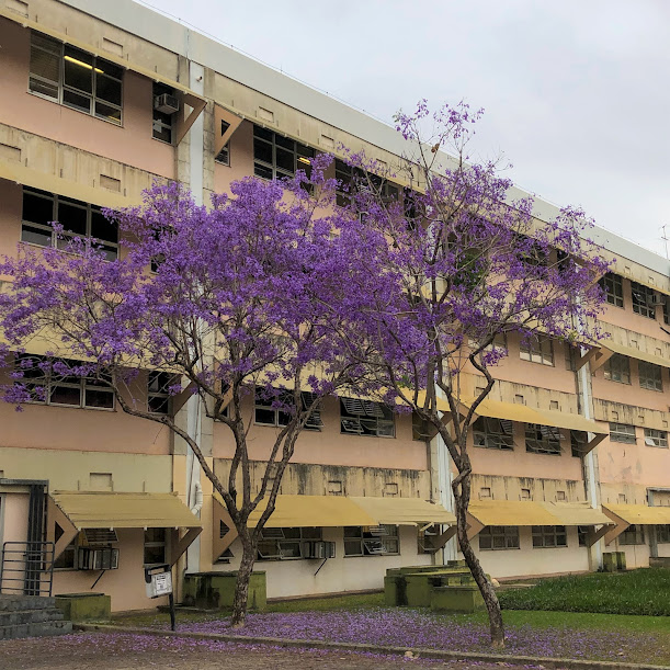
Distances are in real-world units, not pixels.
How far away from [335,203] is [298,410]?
31.8 ft

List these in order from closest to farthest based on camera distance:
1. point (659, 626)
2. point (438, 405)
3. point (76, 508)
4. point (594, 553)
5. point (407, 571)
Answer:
point (659, 626)
point (76, 508)
point (407, 571)
point (438, 405)
point (594, 553)

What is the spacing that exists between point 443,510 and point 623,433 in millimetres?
14031

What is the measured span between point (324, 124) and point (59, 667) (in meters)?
18.4

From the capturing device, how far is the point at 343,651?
13.2 m

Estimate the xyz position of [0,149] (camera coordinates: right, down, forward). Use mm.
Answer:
(-6952, -3852, 19172)

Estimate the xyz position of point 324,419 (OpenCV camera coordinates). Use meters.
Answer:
(-0.30, 2.32, 25.39)

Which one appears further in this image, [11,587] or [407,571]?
[407,571]

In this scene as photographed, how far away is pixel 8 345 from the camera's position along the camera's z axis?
57.2ft

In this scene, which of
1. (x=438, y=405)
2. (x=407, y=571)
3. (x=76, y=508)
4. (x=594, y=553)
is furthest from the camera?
(x=594, y=553)

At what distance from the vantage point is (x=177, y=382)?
21109mm

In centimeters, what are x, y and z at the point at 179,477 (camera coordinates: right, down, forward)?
(-362, 331, 2144)

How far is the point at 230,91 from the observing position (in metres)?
24.1

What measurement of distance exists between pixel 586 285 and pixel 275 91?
11.8 metres

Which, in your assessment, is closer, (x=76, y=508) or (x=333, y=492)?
(x=76, y=508)

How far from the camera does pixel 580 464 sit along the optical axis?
35562 mm

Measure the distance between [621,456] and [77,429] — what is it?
82.7 feet

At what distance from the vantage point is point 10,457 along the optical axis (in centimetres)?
1844

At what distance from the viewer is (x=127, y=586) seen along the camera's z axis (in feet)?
65.6

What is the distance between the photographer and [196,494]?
2166 cm

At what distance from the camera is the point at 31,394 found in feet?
61.4

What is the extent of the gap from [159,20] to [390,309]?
11192mm

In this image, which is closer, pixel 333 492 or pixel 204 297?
pixel 204 297
